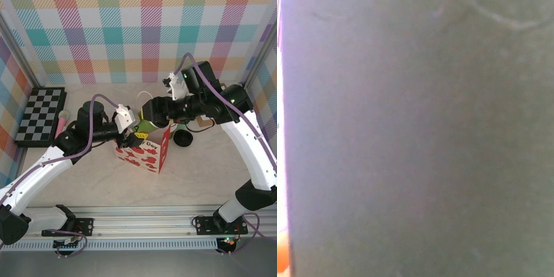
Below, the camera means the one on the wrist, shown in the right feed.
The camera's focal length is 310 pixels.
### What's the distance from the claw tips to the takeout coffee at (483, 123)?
approximately 59mm

